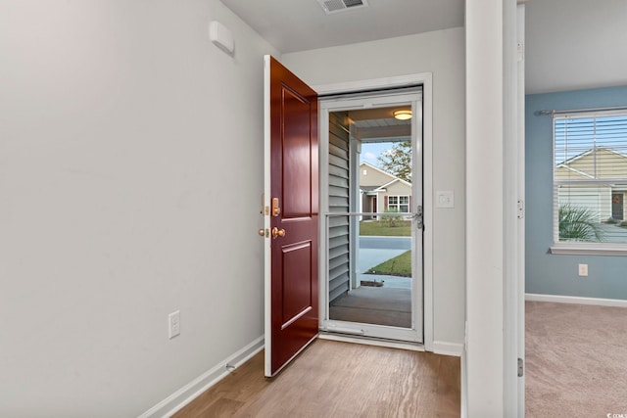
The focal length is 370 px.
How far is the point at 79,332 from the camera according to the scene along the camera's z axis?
56.2 inches

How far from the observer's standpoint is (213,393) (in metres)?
2.07

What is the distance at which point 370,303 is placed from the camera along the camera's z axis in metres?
3.10

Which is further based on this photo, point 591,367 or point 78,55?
point 591,367

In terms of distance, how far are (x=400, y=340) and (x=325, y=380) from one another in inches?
34.2

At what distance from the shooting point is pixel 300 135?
2.68 metres

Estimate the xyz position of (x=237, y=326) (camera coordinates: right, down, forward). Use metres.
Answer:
(-0.50, 0.78, 2.46)

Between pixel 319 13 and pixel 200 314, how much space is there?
2.04m

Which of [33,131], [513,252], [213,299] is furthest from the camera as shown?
[213,299]

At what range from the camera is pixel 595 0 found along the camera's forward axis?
2328mm

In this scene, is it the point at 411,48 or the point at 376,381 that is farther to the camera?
the point at 411,48

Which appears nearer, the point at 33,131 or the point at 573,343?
the point at 33,131

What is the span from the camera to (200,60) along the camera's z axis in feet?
6.92

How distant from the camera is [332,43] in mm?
2926

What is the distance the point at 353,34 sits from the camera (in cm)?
277

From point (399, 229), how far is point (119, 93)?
217cm

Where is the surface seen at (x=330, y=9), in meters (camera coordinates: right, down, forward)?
(0.11, -1.29, 2.38)

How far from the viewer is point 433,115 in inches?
107

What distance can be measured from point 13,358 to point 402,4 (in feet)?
8.59

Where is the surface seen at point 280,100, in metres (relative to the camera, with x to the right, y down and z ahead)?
(-0.21, -0.70, 2.38)

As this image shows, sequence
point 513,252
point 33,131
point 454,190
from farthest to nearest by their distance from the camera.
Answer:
1. point 454,190
2. point 513,252
3. point 33,131

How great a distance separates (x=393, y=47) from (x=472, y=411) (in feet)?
8.07

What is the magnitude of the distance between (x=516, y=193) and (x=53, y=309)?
1.84m
